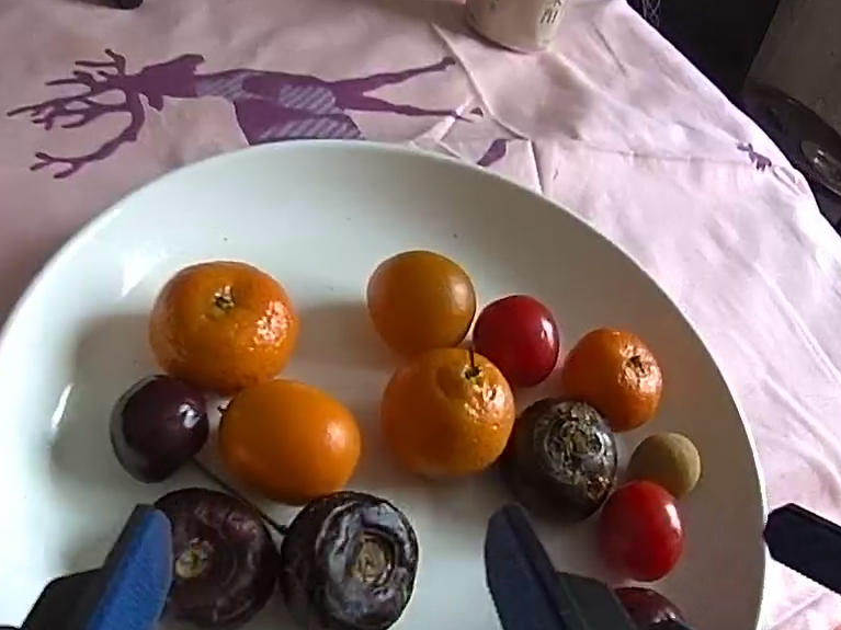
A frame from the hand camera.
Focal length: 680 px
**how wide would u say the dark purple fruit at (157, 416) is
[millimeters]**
30mm

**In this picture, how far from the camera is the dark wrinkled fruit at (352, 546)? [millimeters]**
168mm

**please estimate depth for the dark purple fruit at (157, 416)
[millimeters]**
182mm

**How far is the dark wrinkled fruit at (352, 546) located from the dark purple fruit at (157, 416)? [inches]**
2.5in

